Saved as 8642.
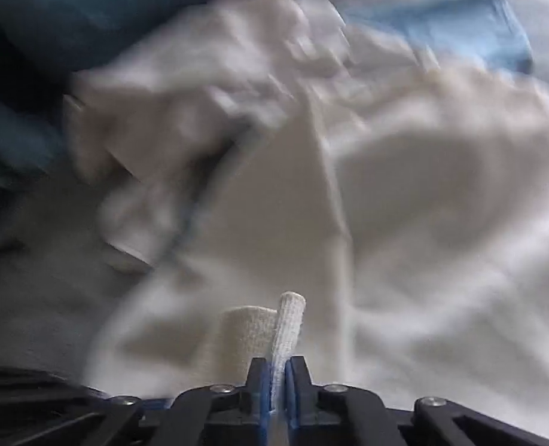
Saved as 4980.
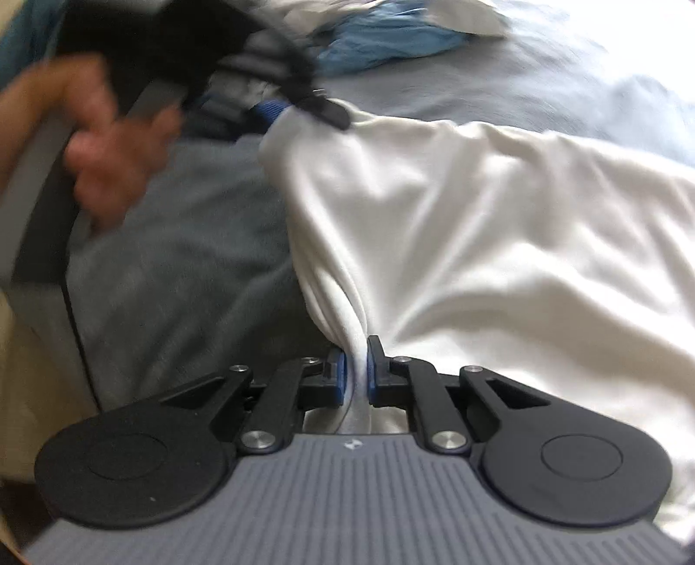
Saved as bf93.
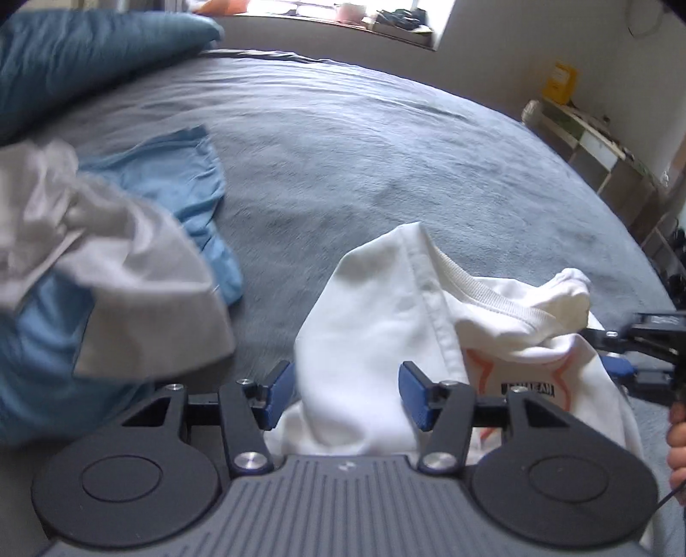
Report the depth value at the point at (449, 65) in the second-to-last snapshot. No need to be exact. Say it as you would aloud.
thirty centimetres
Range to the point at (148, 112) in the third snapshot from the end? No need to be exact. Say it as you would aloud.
forty-one centimetres
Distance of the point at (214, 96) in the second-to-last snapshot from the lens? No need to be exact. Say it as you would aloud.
sixteen centimetres
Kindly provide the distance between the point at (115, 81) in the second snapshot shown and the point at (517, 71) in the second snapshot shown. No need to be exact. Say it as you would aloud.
thirty-seven centimetres
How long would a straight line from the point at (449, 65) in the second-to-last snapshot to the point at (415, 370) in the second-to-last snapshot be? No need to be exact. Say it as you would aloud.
thirty-five centimetres
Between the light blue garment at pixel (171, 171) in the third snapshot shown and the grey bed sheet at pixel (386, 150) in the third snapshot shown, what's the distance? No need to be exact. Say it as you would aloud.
thirty centimetres
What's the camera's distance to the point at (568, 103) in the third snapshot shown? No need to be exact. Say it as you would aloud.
one hundred twenty-eight centimetres
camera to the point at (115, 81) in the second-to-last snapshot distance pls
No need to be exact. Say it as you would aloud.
eleven centimetres
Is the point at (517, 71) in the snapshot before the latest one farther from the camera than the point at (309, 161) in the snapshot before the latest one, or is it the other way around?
the point at (517, 71) in the snapshot before the latest one
